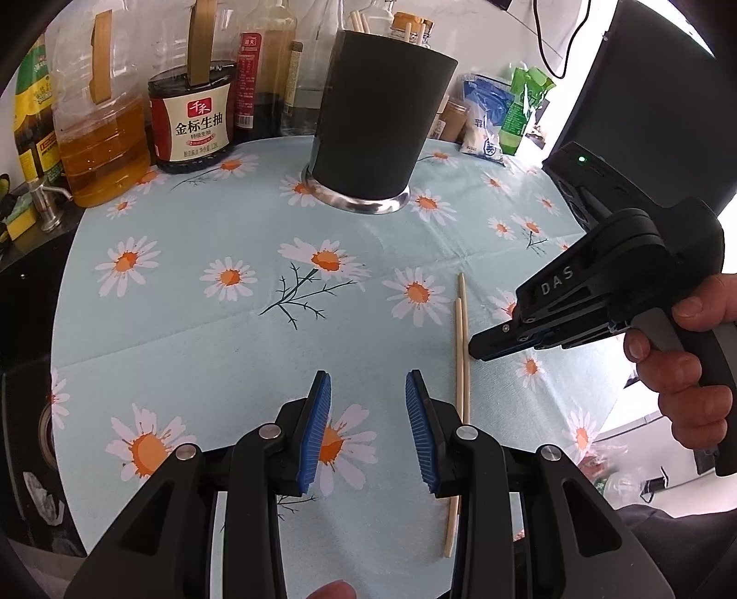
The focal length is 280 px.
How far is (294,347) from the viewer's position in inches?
6.81

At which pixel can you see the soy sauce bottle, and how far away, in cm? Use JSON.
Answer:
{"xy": [196, 120], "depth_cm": 19.7}

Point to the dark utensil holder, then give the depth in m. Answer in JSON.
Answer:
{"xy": [378, 115], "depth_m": 0.187}

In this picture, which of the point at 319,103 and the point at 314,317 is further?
the point at 319,103

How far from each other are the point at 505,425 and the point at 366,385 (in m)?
0.108

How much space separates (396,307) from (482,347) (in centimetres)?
6.9

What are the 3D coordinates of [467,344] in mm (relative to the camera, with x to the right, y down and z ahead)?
(74, 28, 205)

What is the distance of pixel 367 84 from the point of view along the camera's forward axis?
0.166m

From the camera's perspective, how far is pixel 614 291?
0.331ft

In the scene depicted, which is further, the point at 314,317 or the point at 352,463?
the point at 314,317

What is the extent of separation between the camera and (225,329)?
0.546ft

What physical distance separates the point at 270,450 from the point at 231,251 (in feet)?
0.571

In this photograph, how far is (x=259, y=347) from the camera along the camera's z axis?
0.166m

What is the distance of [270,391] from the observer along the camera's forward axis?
15.4 centimetres

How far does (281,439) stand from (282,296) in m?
0.130

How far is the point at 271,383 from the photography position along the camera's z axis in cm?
15.7

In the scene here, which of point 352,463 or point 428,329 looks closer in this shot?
point 352,463

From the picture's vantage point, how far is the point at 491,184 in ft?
1.270

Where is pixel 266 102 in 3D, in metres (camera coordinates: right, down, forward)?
(-0.121, -0.242, 0.254)
